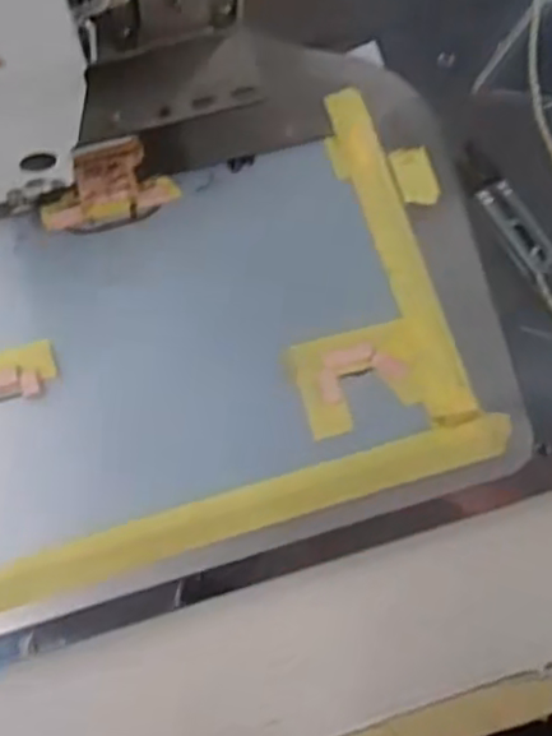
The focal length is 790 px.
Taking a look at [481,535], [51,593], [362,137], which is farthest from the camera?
[362,137]

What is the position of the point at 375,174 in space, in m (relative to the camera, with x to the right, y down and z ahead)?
(0.064, -0.125, 0.512)

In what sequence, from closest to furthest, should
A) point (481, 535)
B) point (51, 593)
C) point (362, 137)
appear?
point (51, 593) < point (481, 535) < point (362, 137)

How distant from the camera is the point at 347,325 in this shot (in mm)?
483

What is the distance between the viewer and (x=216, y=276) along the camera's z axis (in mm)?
486

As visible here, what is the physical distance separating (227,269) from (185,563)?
0.583 feet

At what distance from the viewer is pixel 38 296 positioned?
18.32 inches

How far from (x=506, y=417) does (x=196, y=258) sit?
208mm

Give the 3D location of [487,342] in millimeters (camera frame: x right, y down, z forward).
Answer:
(128, -16, 486)

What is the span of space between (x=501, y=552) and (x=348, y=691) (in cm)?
11.9

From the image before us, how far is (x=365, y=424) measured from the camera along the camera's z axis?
1.533 ft

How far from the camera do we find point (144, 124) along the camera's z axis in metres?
0.464

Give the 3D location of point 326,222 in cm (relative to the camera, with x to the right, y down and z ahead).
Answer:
(3.2, -9.2, 50.3)

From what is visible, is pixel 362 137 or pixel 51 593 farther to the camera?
pixel 362 137

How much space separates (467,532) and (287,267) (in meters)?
0.191

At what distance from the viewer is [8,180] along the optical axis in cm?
38.3

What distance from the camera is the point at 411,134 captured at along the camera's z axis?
0.522 meters

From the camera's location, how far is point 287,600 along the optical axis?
1.490 feet

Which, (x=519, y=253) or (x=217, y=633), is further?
(x=519, y=253)

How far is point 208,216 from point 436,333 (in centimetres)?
15.9

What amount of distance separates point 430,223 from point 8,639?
1.150 feet

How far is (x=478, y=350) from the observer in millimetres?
484

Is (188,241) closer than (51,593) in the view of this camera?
No
